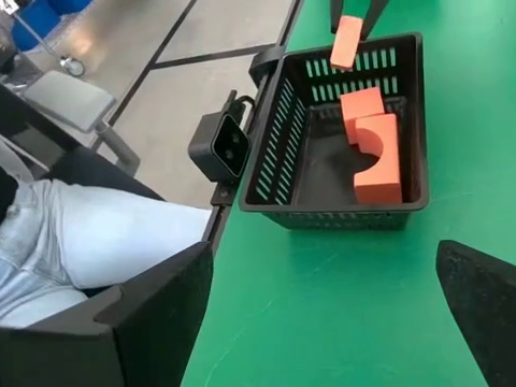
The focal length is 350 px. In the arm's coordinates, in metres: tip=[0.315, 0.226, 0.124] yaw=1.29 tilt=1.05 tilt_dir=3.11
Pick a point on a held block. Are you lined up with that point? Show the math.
Held block: pixel (344, 40)
Going straight down, the gripper lands at: (387, 344)
Offset right in the picture ~ 0.014 m (measured parallel to the ground, though from here the point appears left of the landing spot)
Offset up in the picture ~ 0.164 m
Picture right, in the arm's axes = (cos(yaw), sin(yaw)) = (cos(1.29), sin(1.29)) = (0.277, 0.961)
Picture up, in the arm's axes = (-sin(yaw), cos(yaw)) = (-0.961, 0.277)
Move = offset right * picture right + offset up * picture up = 0.014 * (0.277, 0.961) + 0.164 * (-0.961, 0.277) = (-0.154, 0.059) m
New position = tip + move = (0.315, 0.226) + (-0.154, 0.059) = (0.161, 0.285) m
Distance to move = sqrt((-0.154)**2 + 0.059**2) = 0.165 m
Lined up (within 0.02 m)? 0.165 >= 0.02, so no
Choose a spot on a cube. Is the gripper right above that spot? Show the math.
Cube: pixel (362, 105)
Going straight down, the gripper lands at: (387, 344)
Offset right in the picture ~ 0.013 m (measured parallel to the ground, though from here the point appears left of the landing spot)
Offset up in the picture ~ 0.160 m
Picture right, in the arm's axes = (cos(yaw), sin(yaw)) = (cos(1.29), sin(1.29)) = (0.277, 0.961)
Picture up, in the arm's axes = (-sin(yaw), cos(yaw)) = (-0.961, 0.277)
Move = offset right * picture right + offset up * picture up = 0.013 * (0.277, 0.961) + 0.160 * (-0.961, 0.277) = (-0.150, 0.057) m
New position = tip + move = (0.315, 0.226) + (-0.150, 0.057) = (0.165, 0.283) m
Distance to move = sqrt((-0.150)**2 + 0.057**2) = 0.160 m
Lined up (within 0.02 m)? 0.160 >= 0.02, so no
